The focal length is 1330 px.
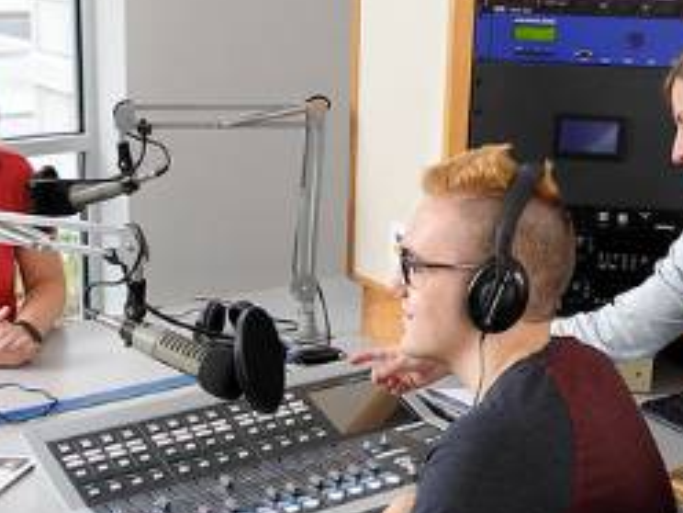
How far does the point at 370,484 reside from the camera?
1.86 m

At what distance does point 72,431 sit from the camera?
6.30 feet

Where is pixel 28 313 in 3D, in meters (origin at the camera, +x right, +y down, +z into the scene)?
(-0.61, 0.11, 2.59)

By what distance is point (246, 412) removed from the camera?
6.62 feet

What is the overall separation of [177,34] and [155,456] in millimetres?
2136

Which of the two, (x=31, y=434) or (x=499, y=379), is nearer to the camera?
(x=499, y=379)

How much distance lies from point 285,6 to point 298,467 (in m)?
2.31

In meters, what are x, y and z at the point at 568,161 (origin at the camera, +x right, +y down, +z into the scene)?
(0.44, -0.18, 2.58)

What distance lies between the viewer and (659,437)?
7.24 feet

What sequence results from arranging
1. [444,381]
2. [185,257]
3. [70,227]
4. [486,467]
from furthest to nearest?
[185,257] → [444,381] → [70,227] → [486,467]

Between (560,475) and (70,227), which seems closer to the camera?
(560,475)

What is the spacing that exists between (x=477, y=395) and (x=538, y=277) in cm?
15

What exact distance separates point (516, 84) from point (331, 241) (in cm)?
175

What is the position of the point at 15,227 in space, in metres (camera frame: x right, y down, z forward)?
(-0.45, -0.04, 1.84)

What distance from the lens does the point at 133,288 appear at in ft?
5.61

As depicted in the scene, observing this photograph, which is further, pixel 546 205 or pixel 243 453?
pixel 243 453

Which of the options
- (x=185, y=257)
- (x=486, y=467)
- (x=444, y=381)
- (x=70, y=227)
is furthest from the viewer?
(x=185, y=257)

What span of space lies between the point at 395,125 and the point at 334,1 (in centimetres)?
140

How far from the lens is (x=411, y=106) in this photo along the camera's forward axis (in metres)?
2.70

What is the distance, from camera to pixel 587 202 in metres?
2.58

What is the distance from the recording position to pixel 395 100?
2.74m

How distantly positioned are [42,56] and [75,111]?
0.20m

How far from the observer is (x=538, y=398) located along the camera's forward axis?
1387 mm
